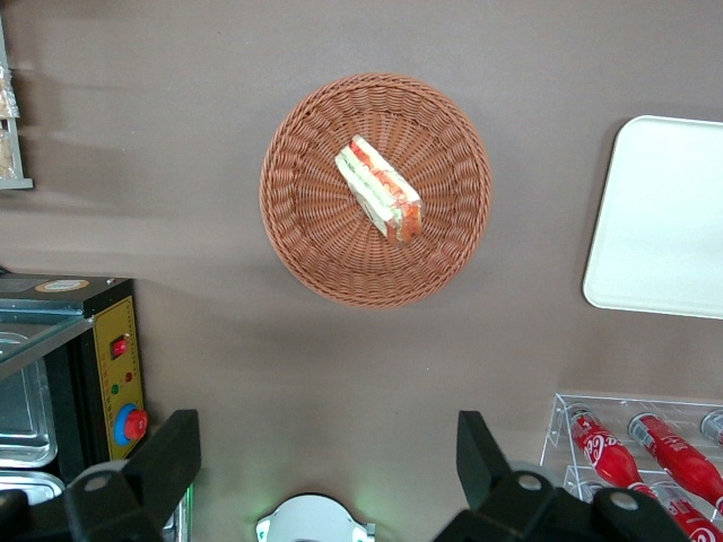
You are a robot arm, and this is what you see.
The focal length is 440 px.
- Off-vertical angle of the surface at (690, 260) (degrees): 89°
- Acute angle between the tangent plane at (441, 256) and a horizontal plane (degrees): 52°
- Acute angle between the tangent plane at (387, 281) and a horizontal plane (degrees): 48°
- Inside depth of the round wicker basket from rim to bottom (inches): 1.7 inches
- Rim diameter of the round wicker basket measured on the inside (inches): 10.9 inches
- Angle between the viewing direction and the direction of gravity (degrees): 14°
